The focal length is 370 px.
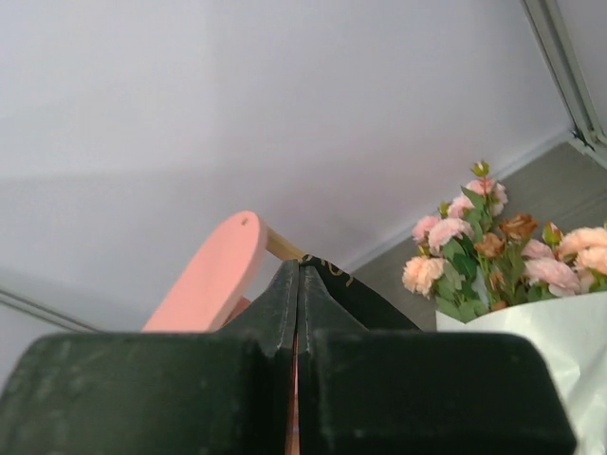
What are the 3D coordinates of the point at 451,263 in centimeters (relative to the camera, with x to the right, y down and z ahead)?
(24.6, 6.2, 62.0)

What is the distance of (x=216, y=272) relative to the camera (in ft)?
1.676

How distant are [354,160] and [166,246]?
1.496ft

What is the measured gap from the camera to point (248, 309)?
94 mm

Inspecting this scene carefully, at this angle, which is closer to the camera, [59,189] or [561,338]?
[561,338]

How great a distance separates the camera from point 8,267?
846mm

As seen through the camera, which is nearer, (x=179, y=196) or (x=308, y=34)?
(x=308, y=34)

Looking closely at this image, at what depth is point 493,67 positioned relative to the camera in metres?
0.612

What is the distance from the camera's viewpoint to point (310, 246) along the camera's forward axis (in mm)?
851

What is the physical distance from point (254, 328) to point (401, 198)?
73.2 centimetres

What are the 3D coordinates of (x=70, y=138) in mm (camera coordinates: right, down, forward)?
(-416, -157, 652)

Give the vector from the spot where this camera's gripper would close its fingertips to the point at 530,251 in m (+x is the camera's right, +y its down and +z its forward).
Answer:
(0.327, 0.017, 0.379)

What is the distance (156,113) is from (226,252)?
0.292m

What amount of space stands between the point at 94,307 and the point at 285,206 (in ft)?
1.934

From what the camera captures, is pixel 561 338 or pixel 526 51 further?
pixel 526 51

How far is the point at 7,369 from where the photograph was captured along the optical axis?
822mm

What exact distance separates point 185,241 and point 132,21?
1.435ft

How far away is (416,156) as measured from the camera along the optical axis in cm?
71.3

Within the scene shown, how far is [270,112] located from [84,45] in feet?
0.977

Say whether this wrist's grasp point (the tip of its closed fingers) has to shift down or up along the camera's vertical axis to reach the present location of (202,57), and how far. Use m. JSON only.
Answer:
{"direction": "up", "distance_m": 0.284}

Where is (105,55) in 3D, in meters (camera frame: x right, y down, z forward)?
(-0.308, -0.265, 0.568)

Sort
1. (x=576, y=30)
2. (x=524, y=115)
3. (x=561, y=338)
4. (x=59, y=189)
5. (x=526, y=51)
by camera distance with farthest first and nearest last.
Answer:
(x=59, y=189) > (x=524, y=115) > (x=526, y=51) > (x=576, y=30) > (x=561, y=338)

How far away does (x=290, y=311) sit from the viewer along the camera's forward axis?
0.093 meters

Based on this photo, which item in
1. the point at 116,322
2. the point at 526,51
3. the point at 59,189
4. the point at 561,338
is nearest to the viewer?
the point at 561,338

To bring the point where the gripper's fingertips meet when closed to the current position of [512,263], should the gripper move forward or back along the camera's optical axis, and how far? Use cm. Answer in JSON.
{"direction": "forward", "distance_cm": 37.8}

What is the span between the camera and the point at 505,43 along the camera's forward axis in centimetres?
58.8

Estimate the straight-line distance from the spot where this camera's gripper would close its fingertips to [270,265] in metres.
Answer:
0.706
